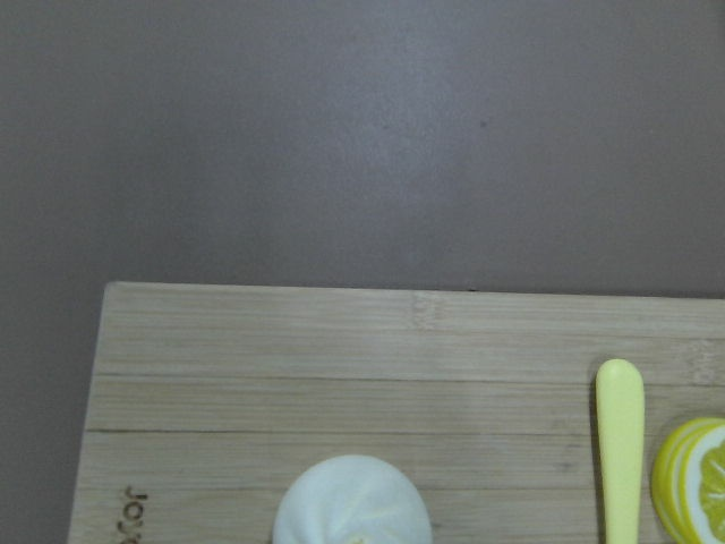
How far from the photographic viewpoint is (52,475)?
0.22 meters

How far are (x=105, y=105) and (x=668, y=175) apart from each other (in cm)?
30.9

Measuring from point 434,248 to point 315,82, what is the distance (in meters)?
0.11

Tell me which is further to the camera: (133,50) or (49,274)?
(133,50)

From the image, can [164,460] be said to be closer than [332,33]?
Yes

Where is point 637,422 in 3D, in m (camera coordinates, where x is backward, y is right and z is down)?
(-0.231, 0.121, 0.067)

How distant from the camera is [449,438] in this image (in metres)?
0.23

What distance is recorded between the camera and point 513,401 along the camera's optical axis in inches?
9.27

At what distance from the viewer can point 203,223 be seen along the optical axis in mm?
260

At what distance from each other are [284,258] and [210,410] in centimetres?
8.0

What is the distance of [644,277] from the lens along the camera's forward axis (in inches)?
10.90

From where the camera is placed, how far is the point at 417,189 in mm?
277

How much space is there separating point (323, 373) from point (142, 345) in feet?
0.26

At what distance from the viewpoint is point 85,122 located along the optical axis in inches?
10.53

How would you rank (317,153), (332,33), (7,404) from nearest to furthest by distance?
1. (7,404)
2. (317,153)
3. (332,33)

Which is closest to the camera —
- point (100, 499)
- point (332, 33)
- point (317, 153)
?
point (100, 499)

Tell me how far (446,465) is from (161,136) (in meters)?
0.21

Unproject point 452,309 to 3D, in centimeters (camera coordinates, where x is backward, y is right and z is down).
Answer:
(-24.5, 4.1, 1.9)

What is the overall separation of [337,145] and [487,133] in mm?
85

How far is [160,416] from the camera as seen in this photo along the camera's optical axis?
0.22m

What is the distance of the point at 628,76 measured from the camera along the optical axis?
0.31 meters

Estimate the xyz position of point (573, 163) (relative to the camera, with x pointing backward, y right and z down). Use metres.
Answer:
(-0.292, 0.117, -0.059)

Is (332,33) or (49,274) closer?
(49,274)
